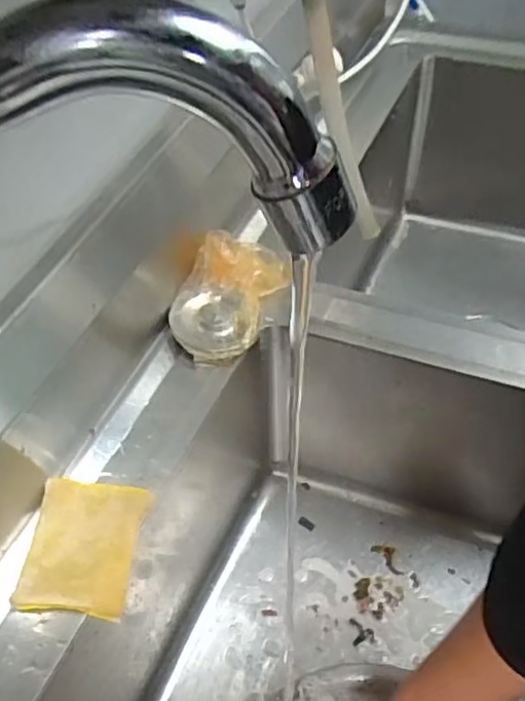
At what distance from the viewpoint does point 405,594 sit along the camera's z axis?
700 millimetres

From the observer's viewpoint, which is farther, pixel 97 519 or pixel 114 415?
pixel 114 415

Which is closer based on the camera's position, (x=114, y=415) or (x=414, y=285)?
(x=114, y=415)

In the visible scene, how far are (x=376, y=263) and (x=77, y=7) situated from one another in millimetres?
1001

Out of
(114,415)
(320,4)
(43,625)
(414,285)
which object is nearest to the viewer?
(43,625)

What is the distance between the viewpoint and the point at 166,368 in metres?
0.616

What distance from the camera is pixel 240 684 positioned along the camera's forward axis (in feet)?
2.090

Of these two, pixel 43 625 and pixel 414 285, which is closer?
pixel 43 625

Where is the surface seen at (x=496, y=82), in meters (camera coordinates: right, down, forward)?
(0.356, -0.381, 1.135)

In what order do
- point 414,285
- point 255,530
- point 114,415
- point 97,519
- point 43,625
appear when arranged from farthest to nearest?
point 414,285 → point 255,530 → point 114,415 → point 97,519 → point 43,625

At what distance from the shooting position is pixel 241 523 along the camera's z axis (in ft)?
2.512

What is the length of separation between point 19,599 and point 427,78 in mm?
879

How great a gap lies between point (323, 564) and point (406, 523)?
0.369 feet

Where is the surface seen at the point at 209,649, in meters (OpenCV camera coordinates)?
(-0.057, 0.322, 0.655)

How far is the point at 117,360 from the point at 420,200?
0.756 metres

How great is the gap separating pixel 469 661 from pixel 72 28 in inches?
17.71

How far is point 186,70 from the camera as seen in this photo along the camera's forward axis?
0.505ft

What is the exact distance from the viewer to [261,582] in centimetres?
71.8

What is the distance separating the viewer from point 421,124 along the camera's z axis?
1.077 m

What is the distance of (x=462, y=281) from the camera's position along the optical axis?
106.2cm

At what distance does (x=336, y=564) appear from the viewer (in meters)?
0.728

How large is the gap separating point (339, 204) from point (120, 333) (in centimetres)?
49.7

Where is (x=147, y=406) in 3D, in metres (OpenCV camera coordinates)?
(-0.100, 0.054, 0.578)
